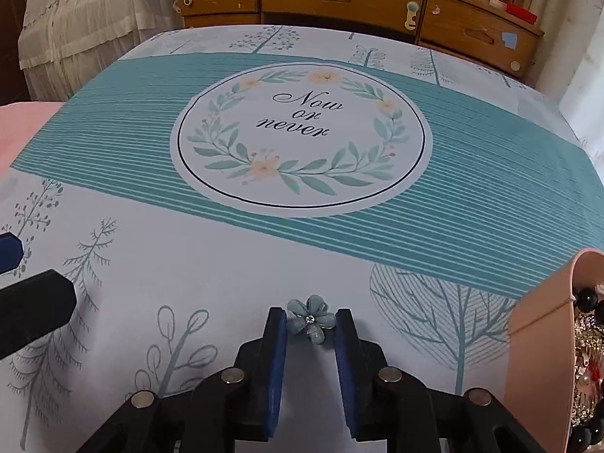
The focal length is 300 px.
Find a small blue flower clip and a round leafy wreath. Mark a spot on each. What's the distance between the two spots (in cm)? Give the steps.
Small blue flower clip: pixel (311, 325), depth ≈ 12.3 cm
Round leafy wreath: pixel (301, 135), depth ≈ 20.0 cm
Gap across the image ≈ 11.2 cm
Depth gap = 20.0 - 12.3 = 7.7 cm
Total distance = √(gap across the image² + depth gap²) = √(11.2² + 7.7²) = 13.6 cm
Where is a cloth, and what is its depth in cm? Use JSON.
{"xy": [464, 167], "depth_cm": 19.0}
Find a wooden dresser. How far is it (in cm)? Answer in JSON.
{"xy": [344, 3], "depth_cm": 63.3}
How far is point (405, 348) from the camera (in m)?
0.12
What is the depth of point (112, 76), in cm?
28.4
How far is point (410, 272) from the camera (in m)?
0.14
